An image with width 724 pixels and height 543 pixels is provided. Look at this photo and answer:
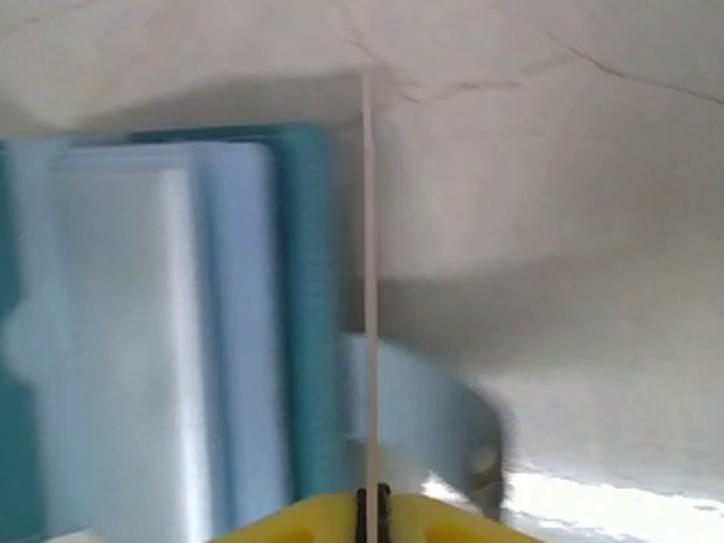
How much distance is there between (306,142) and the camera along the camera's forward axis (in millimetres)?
160

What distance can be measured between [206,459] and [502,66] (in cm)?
9.6

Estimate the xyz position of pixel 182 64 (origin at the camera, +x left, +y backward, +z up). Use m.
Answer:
(0.042, -0.195, 0.048)

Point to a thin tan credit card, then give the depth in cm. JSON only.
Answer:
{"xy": [369, 258], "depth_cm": 18.2}

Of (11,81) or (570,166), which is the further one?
(11,81)

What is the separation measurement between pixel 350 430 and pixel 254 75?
0.08 m

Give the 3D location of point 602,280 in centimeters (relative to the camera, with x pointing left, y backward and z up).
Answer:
(-4.5, -16.2, -0.1)

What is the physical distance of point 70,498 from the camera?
21.1 centimetres

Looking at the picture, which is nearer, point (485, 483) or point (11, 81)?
point (485, 483)

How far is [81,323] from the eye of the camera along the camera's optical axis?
19.7cm

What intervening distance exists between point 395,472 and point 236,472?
36mm

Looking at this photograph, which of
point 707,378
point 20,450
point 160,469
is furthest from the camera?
point 20,450

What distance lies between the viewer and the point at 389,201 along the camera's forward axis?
0.18m

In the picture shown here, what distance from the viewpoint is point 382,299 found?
0.600 ft

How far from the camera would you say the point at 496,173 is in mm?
167

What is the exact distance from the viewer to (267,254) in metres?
0.16

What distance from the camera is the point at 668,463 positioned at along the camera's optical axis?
0.534ft

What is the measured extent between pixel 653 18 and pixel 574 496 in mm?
92
